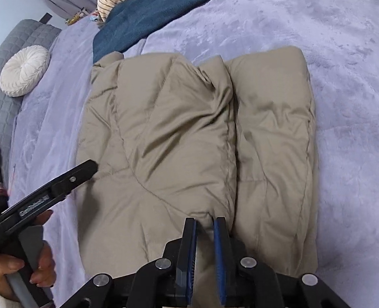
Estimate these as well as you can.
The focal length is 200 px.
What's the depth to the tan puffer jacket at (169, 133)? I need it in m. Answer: approx. 0.170 meters
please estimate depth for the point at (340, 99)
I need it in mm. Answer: approx. 175 millimeters
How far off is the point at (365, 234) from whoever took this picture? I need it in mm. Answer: approx. 123 millimeters
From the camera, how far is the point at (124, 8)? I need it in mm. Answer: approx. 507 millimeters
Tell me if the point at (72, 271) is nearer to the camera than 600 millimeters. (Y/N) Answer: Y
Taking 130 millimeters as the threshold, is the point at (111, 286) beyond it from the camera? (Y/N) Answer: N
